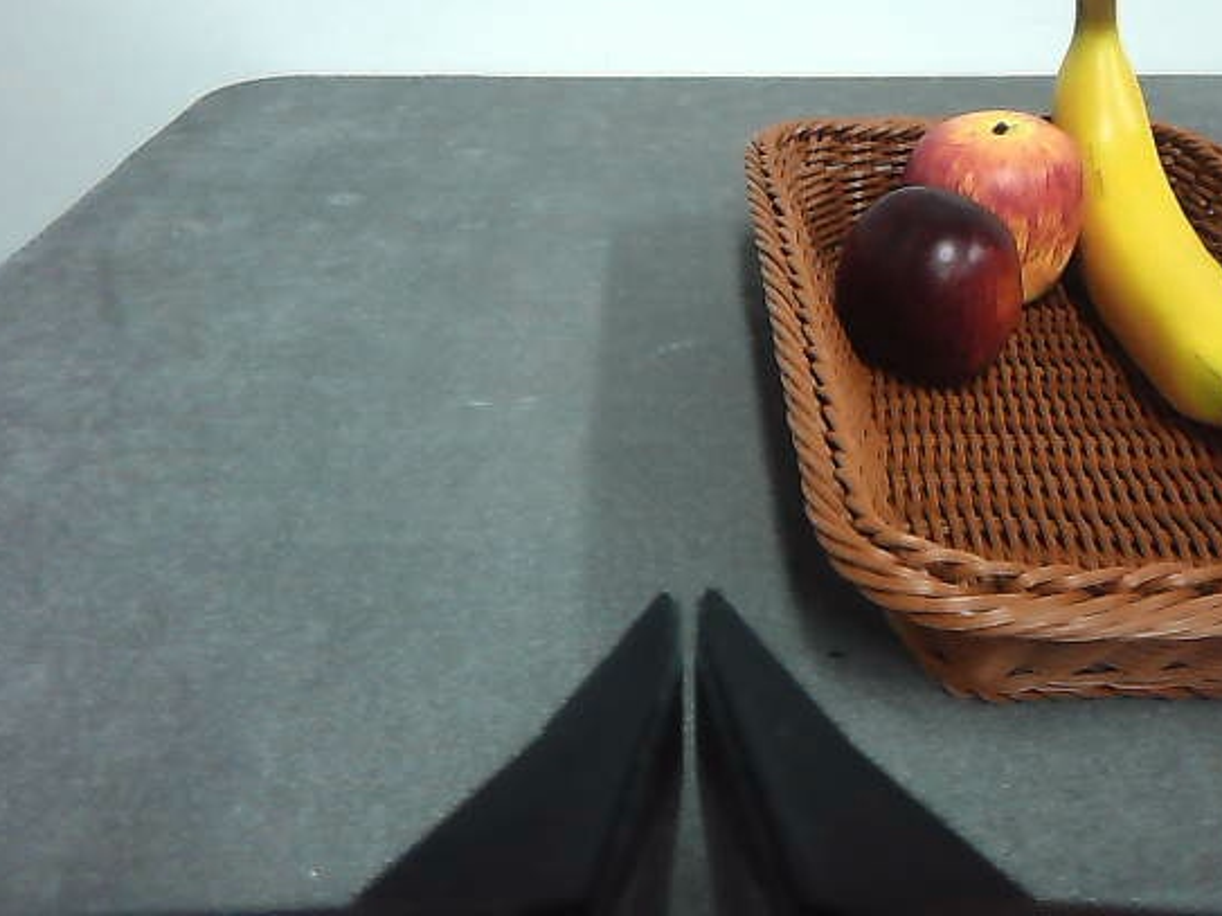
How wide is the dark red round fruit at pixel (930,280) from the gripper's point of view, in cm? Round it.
6 cm
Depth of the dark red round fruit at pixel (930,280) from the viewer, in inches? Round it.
13 in
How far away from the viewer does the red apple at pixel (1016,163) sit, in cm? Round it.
37 cm
